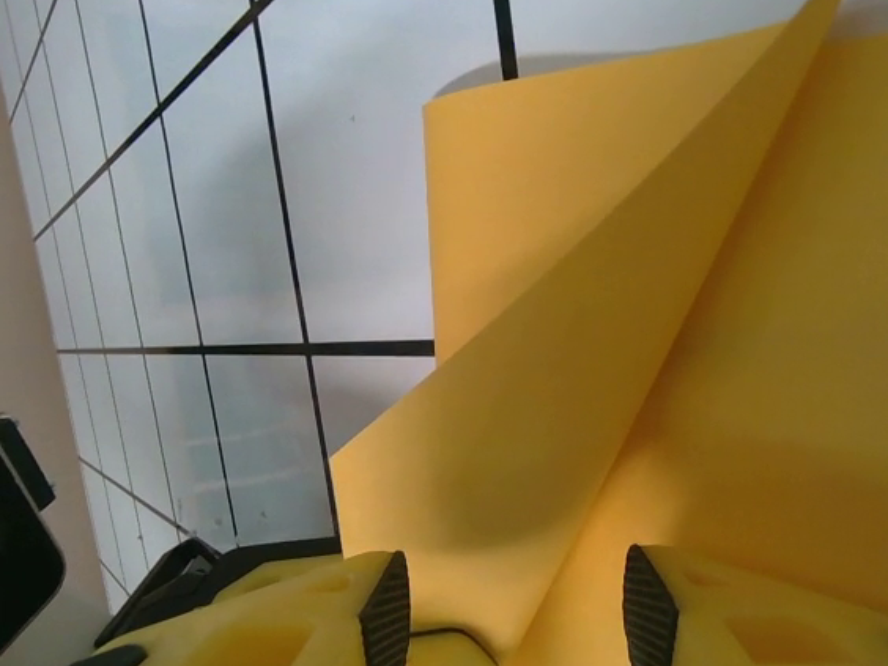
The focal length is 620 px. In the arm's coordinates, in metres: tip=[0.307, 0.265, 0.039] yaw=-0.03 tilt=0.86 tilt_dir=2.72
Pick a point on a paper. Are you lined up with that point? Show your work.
Paper: at (677, 329)
Going straight down, the gripper lands at: (590, 543)
Offset right in the image: about 0.010 m
Offset up in the image: about 0.035 m
Image right, in the arm's axes = (cos(yaw), sin(yaw)) = (cos(-0.03), sin(-0.03)) = (1.000, -0.030)
Image up, in the arm's axes = (-sin(yaw), cos(yaw)) = (0.030, 1.000)
Move = offset right * image right + offset up * image up = 0.010 * (1.000, -0.030) + 0.035 * (0.030, 1.000) = (0.011, 0.035) m
Goal = tip + move = (0.307, 0.265) + (0.011, 0.035) = (0.318, 0.300) m
Distance to move = sqrt(0.011^2 + 0.035^2) = 0.037 m
Lined up (within 0.02 m)? 0.037 >= 0.02, so no
